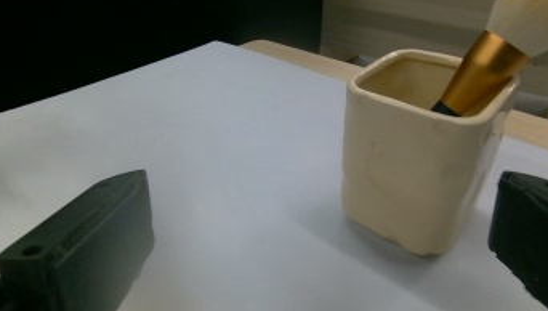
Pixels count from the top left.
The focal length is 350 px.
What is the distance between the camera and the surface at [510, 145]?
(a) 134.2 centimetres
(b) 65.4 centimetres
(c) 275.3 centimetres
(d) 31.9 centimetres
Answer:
(d) 31.9 centimetres
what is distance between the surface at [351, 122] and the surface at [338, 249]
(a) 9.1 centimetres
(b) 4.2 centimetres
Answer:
(a) 9.1 centimetres
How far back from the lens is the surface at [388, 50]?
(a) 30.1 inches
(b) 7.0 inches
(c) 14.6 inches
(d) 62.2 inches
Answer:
(d) 62.2 inches
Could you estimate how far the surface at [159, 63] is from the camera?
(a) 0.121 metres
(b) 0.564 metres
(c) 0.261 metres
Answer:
(b) 0.564 metres
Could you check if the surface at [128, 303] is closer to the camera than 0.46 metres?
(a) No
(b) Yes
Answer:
(b) Yes
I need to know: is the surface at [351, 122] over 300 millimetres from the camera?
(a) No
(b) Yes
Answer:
(a) No
